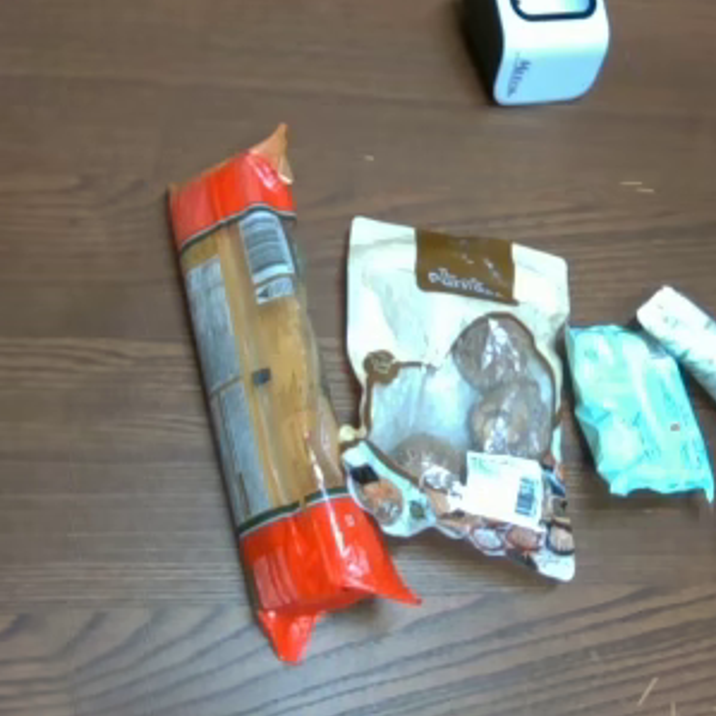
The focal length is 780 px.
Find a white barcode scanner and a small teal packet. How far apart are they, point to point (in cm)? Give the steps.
White barcode scanner: pixel (535, 13), depth ≈ 56.2 cm
Small teal packet: pixel (638, 420), depth ≈ 48.5 cm
Difference in the image plane ≈ 29.6 cm
Depth difference = 56.2 − 48.5 = 7.7 cm
Total distance = √(difference in the image plane² + depth difference²) = √(29.6² + 7.7²) = 30.6 cm
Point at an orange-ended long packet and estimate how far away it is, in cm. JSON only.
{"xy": [312, 542], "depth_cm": 39.0}
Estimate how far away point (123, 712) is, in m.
0.390
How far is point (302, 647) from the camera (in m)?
0.412
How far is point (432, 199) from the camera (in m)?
0.557
